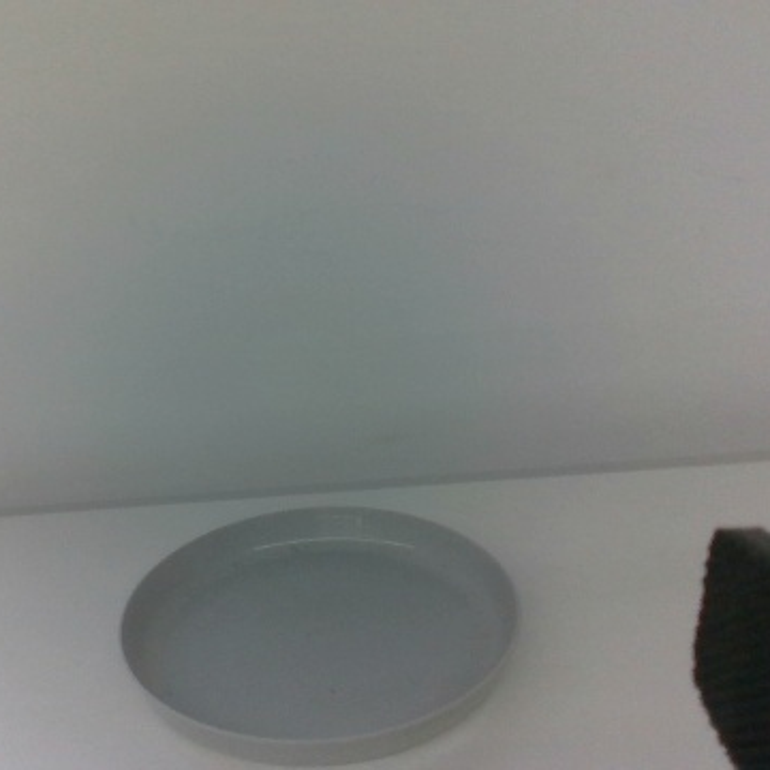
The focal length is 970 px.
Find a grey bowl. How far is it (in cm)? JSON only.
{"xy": [317, 627], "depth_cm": 46.7}
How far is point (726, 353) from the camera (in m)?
0.63
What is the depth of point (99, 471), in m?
0.65
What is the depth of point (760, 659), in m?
0.10
